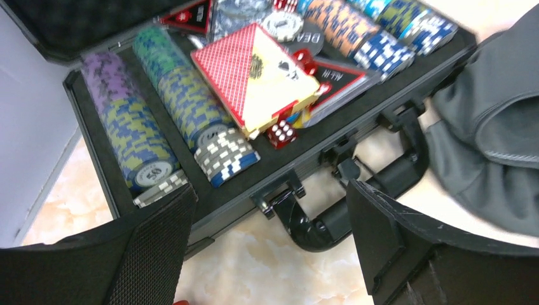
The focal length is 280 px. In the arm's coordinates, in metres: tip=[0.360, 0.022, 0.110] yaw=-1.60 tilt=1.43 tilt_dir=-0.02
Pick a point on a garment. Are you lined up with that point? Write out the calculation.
Garment: pixel (484, 138)
Spot straight below the gripper: (279, 219)
Error right in the picture: about 0.167 m
Error up in the picture: about 0.063 m
Picture right, in the arm's axes = (cos(yaw), sin(yaw)) = (cos(-1.60), sin(-1.60)) = (-0.029, -1.000)
Picture up, in the arm's axes = (-sin(yaw), cos(yaw)) = (1.000, -0.029)
Move = error right * picture right + error up * picture up = 0.167 * (-0.029, -1.000) + 0.063 * (1.000, -0.029) = (0.058, -0.169) m
Target = tip + move = (0.360, 0.022) + (0.058, -0.169) = (0.418, -0.147) m
Length of the move = sqrt(0.058^2 + (-0.169)^2) = 0.179 m
Lined up (within 0.02 m)? 0.179 >= 0.02, so no
